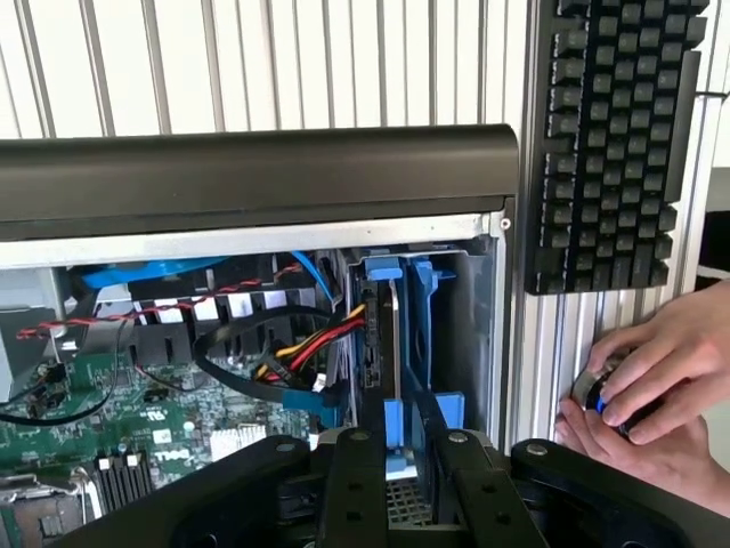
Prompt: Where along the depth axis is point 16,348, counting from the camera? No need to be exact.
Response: ~259 millimeters

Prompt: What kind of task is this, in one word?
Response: Maintenance

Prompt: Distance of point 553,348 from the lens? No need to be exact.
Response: ~422 millimeters

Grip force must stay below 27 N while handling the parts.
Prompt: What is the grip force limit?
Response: The grip force must stay below 27 N.

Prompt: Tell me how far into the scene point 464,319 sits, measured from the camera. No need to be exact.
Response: ~264 millimeters

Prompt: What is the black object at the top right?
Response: A keyboard

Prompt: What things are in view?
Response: An open computer case with a green circuit board, cables and blue plastic parts, a black keyboard, a person's hands and a black gripper are in view.

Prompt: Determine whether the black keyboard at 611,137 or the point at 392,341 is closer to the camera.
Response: the point at 392,341

